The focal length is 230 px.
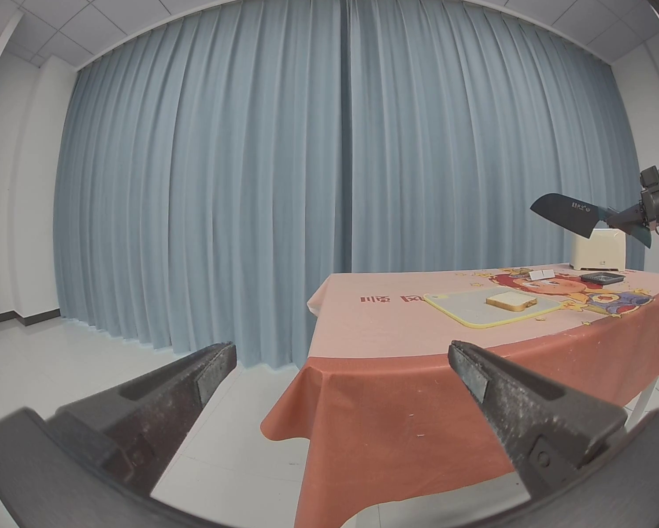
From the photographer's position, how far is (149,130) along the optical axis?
125.5 centimetres

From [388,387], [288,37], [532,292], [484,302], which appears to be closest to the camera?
[388,387]

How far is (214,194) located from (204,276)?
0.53m

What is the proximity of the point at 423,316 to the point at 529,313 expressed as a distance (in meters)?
0.20

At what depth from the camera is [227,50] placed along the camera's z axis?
114.2cm

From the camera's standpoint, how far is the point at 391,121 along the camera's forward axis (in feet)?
3.84

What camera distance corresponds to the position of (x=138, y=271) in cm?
141.9

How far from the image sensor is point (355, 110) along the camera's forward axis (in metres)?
1.15

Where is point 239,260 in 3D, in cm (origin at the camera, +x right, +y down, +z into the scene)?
(-54.9, -1.7, 135.0)

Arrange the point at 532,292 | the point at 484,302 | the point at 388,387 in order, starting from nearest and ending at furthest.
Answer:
the point at 388,387, the point at 484,302, the point at 532,292

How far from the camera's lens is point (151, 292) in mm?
1428

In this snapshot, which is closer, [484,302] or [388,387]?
[388,387]

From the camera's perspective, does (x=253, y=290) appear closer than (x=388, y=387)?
No

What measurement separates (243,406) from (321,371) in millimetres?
1164

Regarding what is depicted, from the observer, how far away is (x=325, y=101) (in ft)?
3.85

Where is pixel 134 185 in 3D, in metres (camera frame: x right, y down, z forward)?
(-1.462, -0.537, 1.324)

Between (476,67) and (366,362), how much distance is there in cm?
195.2

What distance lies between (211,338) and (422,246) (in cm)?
149.0

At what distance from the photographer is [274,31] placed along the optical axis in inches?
43.61

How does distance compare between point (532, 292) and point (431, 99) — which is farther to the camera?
point (431, 99)

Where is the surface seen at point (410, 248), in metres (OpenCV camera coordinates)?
(0.476, -0.085, 1.302)

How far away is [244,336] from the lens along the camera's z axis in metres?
1.43

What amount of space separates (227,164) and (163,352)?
4.772 ft
